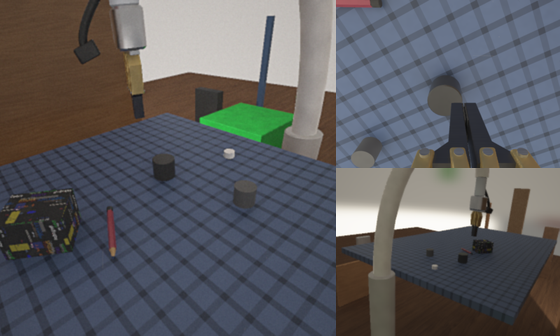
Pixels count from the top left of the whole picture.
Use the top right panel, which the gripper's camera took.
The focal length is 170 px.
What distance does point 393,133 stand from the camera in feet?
0.97

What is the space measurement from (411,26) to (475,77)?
0.12 metres

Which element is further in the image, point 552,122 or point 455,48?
point 552,122

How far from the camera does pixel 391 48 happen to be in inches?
9.42

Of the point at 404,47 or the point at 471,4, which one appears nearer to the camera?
the point at 471,4

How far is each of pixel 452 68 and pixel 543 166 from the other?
26.4 cm

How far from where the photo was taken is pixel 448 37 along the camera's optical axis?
0.23 metres

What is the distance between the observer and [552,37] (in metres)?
0.23

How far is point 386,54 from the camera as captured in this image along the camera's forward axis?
0.795 feet

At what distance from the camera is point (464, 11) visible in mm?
220

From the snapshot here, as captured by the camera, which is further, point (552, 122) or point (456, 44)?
point (552, 122)

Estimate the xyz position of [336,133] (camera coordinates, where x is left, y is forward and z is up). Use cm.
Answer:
(19.9, 29.6, -8.7)

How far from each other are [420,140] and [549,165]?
252 millimetres

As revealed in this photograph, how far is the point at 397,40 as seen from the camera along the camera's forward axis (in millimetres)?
235

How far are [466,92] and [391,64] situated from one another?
0.12 meters

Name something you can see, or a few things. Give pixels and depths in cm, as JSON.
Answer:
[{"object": "cylinder", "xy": [444, 95], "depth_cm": 21.9}]

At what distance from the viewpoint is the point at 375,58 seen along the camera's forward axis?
245mm

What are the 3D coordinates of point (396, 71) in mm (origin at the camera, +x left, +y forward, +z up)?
(78, 252, 18)
